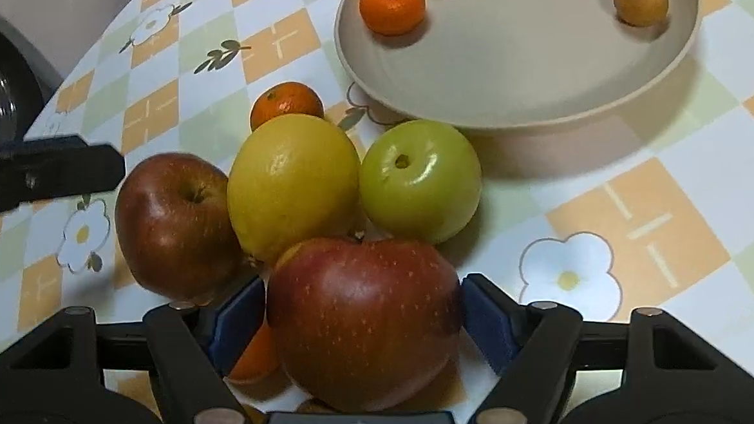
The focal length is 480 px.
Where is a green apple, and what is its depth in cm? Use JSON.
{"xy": [421, 171], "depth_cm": 16.7}
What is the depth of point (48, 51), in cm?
114.4
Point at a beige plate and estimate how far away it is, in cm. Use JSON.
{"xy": [525, 42], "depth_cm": 23.2}
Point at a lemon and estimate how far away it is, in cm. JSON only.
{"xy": [292, 188], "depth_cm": 17.6}
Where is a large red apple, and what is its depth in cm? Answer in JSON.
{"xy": [367, 322], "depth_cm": 11.5}
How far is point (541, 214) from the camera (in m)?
0.18
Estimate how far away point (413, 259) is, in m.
0.13
